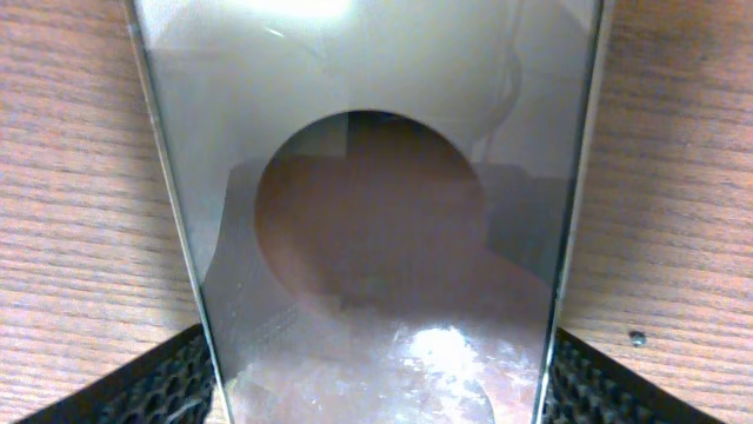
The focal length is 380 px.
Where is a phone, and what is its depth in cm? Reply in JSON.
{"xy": [374, 124], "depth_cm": 7.5}
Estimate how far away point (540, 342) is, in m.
0.09
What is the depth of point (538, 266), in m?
0.09
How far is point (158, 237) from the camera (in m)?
0.09
